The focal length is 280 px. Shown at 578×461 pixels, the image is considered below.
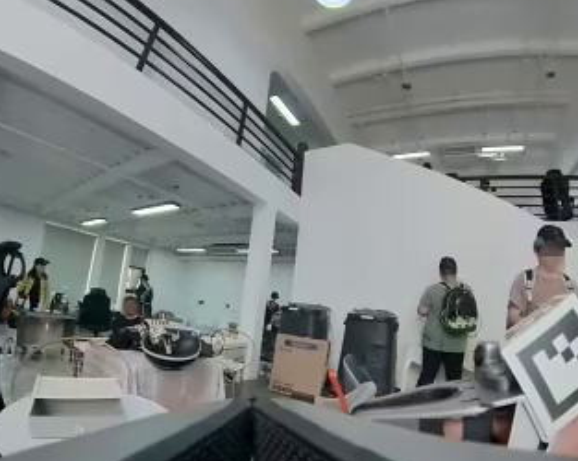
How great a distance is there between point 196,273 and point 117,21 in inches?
209.41

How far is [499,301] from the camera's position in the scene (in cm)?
300.7

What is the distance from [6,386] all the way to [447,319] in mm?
4555

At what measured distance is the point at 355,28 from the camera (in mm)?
4740

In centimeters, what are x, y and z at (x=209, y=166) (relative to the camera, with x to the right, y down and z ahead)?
(-79.3, -66.1, 274.4)

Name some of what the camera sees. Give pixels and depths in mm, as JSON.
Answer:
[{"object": "box", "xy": [78, 399], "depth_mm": 519}]

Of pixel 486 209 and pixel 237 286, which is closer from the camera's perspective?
pixel 486 209

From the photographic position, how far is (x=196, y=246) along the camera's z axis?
5829 millimetres

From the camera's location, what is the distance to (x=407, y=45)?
487.6cm

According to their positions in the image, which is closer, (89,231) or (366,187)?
(366,187)

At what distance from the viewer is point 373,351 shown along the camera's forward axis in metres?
2.733

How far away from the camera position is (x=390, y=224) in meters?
3.838

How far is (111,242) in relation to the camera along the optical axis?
16.502 ft

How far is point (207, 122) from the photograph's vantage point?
2.692m

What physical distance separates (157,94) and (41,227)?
4.039 meters

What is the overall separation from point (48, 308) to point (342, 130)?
6.862 meters

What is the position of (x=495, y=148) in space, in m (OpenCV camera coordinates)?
(5.518, -2.270, 6.679)

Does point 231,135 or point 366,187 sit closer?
point 231,135
